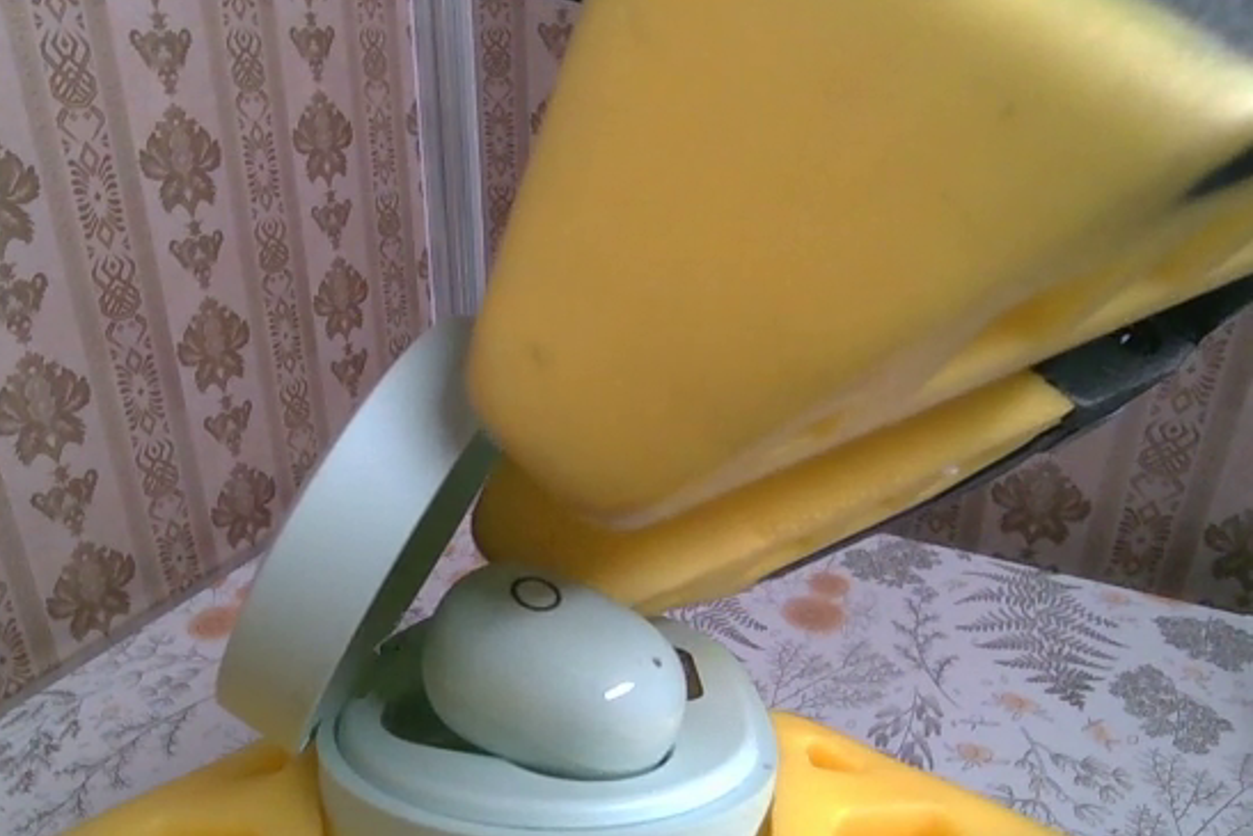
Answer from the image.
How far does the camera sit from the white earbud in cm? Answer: 6.3 centimeters
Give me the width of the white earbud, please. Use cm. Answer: 2.0 centimeters
